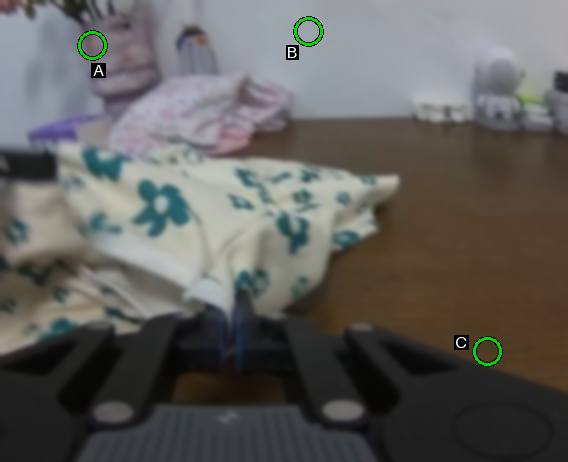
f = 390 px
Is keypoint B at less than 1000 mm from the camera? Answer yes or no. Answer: yes
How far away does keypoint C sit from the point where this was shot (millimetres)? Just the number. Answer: 211
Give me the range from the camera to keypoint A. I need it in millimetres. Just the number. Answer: 592
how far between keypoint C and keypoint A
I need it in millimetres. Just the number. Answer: 726
